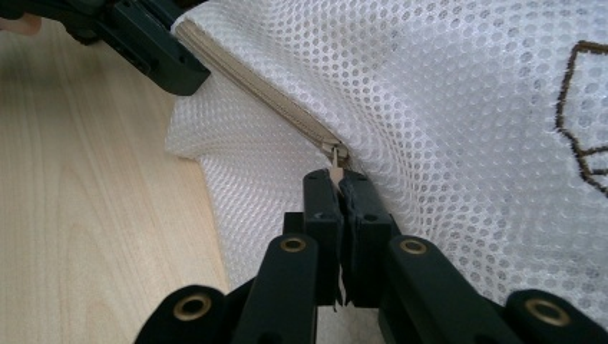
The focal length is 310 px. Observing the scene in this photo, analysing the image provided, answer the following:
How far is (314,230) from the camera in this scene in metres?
0.073

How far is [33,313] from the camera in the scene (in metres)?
0.136

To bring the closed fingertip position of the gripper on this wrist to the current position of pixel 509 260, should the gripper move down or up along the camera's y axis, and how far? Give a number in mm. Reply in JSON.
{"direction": "down", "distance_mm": 17}

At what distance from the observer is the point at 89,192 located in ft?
0.543

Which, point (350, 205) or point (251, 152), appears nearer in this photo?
point (350, 205)

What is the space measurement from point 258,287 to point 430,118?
3.55 inches

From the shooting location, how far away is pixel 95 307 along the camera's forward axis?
0.136m

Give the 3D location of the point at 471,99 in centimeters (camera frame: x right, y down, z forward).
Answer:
(5.6, -2.4, 10.4)

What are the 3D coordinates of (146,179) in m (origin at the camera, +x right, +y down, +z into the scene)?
(-0.084, 0.004, 0.167)

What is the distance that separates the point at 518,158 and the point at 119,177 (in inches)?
7.21

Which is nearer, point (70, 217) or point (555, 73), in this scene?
point (555, 73)

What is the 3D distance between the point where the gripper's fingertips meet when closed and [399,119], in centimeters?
3.9

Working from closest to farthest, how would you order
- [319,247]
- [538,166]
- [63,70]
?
[319,247] → [538,166] → [63,70]

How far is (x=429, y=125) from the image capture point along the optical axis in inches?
4.52

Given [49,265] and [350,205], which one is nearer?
[350,205]

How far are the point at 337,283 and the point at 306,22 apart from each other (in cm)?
10.1

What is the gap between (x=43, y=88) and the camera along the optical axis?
0.690 ft

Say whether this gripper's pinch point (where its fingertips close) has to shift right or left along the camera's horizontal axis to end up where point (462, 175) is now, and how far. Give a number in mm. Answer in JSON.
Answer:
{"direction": "right", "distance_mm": 46}

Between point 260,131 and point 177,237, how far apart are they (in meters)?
0.068

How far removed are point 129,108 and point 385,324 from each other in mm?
193

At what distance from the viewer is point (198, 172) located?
16.7cm

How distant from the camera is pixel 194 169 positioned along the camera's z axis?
0.168 meters

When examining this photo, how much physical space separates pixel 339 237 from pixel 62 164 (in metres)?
0.180

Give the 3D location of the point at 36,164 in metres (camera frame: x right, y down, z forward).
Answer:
(-0.154, -0.004, 0.178)

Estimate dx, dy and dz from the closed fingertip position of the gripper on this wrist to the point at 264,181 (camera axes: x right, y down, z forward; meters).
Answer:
(-0.026, -0.002, 0.025)

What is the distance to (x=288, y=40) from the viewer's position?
0.130 m

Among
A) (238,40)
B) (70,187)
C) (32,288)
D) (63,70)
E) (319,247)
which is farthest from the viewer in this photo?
(63,70)
